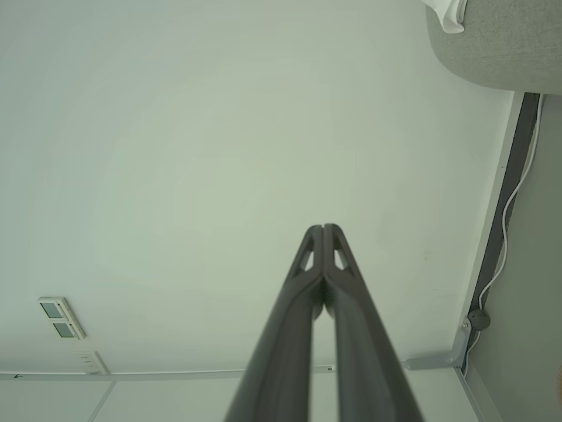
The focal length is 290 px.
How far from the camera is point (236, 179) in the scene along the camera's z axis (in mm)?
619

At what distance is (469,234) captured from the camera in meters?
0.66

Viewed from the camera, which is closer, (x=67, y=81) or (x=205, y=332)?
(x=67, y=81)

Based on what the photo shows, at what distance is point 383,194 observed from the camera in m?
0.62

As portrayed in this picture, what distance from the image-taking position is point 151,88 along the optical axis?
53.8 cm

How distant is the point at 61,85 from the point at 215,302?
0.57 metres

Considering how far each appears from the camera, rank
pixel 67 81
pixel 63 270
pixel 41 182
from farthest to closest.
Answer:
pixel 63 270 > pixel 41 182 > pixel 67 81

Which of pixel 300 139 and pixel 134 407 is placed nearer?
pixel 300 139

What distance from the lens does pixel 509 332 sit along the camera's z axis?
0.59 m

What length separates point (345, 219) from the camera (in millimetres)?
656

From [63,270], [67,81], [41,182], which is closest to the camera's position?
[67,81]

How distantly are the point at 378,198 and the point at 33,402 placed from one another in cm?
111.6

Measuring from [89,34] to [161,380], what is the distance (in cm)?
88.4

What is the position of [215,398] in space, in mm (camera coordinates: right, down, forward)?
(-180, 519, 819)

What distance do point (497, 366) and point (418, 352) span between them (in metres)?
0.24

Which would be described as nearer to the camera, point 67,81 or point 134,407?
point 67,81

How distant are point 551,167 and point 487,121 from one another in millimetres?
144

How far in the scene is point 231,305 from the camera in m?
0.79

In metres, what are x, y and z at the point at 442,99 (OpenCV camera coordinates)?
(0.310, -0.214, 0.520)

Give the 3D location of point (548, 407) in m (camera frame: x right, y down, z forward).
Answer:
(0.520, 0.385, 0.488)

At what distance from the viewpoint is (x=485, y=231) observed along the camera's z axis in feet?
2.08

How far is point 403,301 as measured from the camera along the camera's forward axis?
0.77 metres

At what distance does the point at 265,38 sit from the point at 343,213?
376 mm
